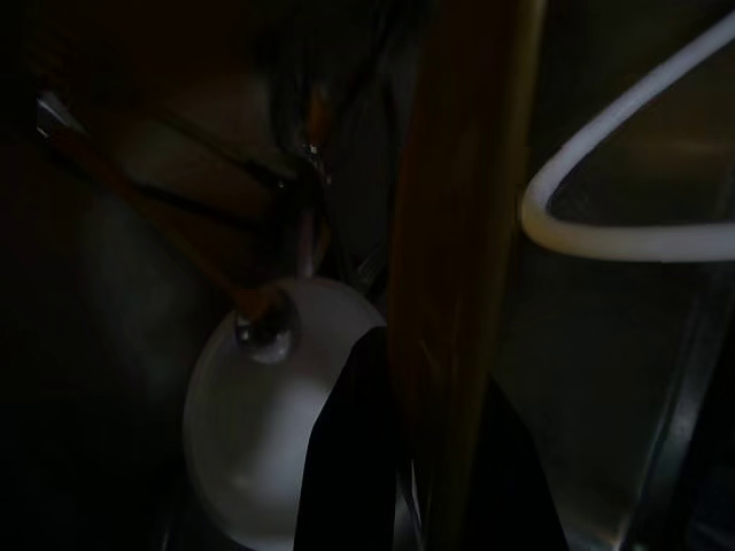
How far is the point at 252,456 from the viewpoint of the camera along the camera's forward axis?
203mm

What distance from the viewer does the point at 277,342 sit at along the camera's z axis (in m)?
0.214

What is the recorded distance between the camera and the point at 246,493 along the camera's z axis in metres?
0.199

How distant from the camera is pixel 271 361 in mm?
213

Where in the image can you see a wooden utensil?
[458, 231]

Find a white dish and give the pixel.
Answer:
[252, 425]
